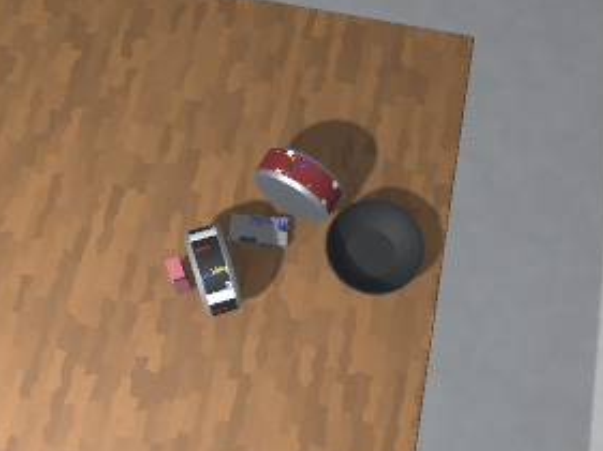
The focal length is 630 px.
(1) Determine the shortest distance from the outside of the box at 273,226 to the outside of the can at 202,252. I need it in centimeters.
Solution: 1.0cm.
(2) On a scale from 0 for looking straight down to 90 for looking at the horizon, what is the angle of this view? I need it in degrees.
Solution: 18°.
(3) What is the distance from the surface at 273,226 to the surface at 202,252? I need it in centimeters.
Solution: 10.8cm.
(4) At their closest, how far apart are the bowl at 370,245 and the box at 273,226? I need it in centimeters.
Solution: 4.1cm.
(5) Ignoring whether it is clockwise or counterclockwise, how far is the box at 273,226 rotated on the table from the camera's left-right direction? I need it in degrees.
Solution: 4°.
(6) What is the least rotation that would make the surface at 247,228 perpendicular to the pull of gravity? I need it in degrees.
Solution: 1°.
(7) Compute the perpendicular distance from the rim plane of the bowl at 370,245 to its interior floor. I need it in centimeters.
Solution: 3.0cm.
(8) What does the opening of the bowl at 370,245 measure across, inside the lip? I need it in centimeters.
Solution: 9.5cm.
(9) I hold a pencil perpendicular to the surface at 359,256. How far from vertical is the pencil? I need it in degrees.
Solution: 1°.
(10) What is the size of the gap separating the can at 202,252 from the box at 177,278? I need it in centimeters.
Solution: 0.9cm.
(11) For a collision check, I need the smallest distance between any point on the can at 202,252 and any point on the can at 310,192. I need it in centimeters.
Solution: 6.1cm.
